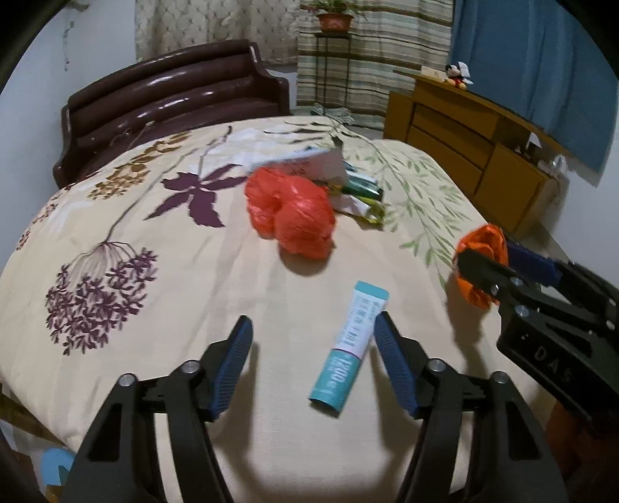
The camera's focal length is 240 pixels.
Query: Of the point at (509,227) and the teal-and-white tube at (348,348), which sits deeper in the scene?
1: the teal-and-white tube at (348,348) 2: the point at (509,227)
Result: 2: the point at (509,227)
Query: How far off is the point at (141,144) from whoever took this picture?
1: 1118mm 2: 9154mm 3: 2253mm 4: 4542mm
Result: 1: 1118mm
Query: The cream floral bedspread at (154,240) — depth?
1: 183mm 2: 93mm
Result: 1: 183mm
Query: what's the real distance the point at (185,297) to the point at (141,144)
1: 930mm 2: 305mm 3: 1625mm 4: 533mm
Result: 3: 1625mm
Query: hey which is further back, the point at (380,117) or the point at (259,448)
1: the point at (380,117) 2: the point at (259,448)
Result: 1: the point at (380,117)
